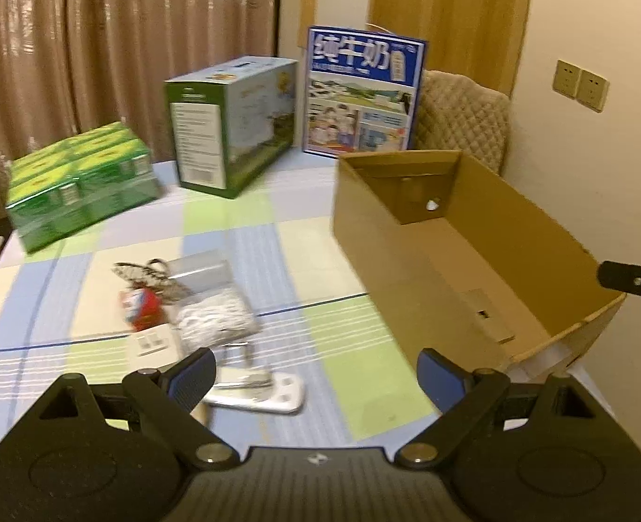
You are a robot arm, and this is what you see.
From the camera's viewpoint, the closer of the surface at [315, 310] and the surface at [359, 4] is the surface at [315, 310].
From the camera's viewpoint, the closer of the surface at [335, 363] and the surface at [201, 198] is the surface at [335, 363].
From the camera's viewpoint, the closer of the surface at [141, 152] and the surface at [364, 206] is the surface at [364, 206].
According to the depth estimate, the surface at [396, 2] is 59 cm from the camera.
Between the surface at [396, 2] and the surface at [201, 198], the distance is 58 cm.
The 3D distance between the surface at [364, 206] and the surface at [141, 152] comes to 38 cm.
